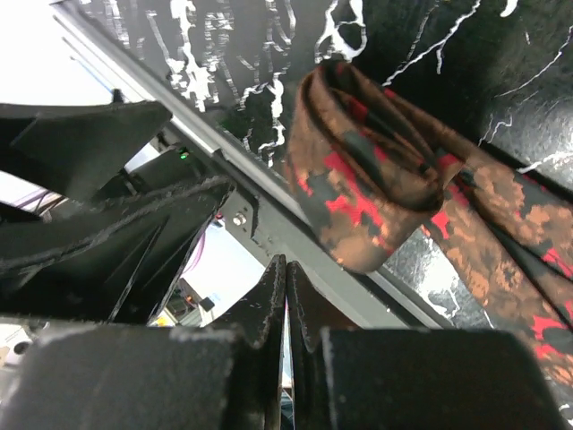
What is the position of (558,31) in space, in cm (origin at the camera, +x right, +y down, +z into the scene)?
(9.2, -6.4, 11.9)

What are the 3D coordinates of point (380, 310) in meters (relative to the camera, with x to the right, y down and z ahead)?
(0.078, 0.079, 0.301)

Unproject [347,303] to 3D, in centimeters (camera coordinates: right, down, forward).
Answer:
(5.5, 8.0, 33.4)

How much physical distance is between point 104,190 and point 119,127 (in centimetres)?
14.6

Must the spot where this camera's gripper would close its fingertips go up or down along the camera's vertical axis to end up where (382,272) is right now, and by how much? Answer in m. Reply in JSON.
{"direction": "down", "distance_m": 0.023}

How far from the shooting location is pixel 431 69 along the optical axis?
0.515ft

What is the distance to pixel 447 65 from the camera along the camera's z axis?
151mm

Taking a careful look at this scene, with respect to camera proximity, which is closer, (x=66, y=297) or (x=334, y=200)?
(x=66, y=297)

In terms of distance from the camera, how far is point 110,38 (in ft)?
1.256

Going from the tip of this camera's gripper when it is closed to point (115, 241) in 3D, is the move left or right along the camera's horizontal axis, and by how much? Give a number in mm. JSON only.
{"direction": "left", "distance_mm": 67}

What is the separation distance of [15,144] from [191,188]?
0.088 meters

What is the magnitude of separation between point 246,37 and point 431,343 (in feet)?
0.789

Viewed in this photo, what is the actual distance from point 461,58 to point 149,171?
0.979 feet

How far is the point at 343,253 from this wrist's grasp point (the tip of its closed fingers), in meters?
0.042

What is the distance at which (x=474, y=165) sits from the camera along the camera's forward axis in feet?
0.542

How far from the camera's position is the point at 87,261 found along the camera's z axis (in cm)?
13.4

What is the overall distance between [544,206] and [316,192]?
3.96 inches

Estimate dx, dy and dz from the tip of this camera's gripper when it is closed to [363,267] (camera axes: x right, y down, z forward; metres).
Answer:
(0.039, 0.005, 0.029)

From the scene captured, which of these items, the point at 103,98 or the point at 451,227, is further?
the point at 103,98

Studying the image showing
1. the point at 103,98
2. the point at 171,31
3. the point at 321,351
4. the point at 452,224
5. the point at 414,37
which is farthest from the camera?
the point at 103,98

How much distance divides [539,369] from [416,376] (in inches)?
0.48

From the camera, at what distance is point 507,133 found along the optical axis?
0.149 meters

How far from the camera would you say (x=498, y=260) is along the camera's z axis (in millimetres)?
171

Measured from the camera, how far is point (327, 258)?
315 mm

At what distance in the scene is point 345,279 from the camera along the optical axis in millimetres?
314

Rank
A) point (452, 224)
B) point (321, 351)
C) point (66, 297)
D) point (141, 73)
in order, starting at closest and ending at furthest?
1. point (321, 351)
2. point (66, 297)
3. point (452, 224)
4. point (141, 73)

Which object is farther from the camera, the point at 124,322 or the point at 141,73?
the point at 141,73
